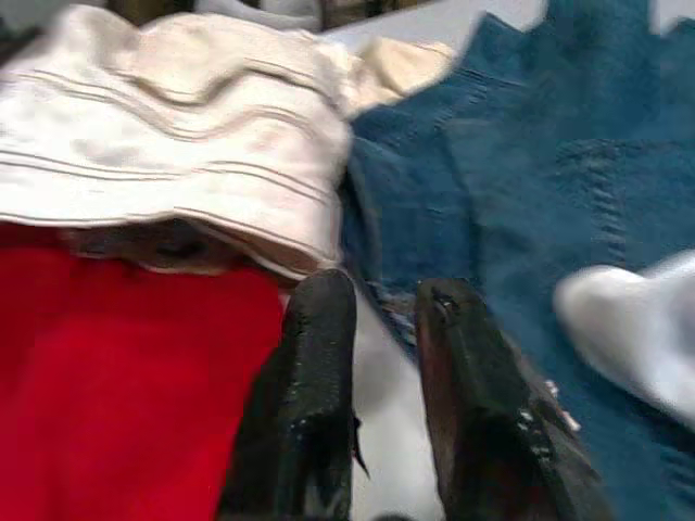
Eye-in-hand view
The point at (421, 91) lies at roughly 13.6 inches from the camera.
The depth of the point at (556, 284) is 6.9 inches.
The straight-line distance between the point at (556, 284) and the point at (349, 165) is 4.9 inches.
